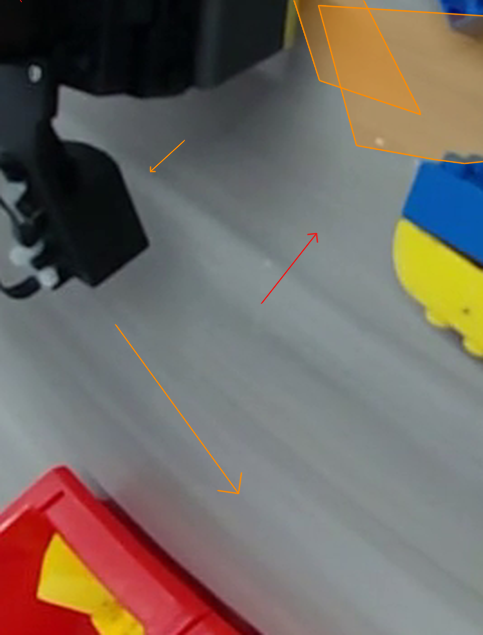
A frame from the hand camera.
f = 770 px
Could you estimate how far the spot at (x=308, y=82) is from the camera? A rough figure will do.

28 cm

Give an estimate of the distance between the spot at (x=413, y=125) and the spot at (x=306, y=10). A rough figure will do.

7 cm

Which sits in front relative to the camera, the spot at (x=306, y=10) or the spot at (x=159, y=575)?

the spot at (x=306, y=10)

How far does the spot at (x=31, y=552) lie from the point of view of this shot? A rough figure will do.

40 cm

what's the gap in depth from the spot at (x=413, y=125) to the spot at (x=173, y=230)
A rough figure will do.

9 cm

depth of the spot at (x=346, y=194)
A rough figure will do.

28 cm

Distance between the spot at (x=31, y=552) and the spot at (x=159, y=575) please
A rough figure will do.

10 cm

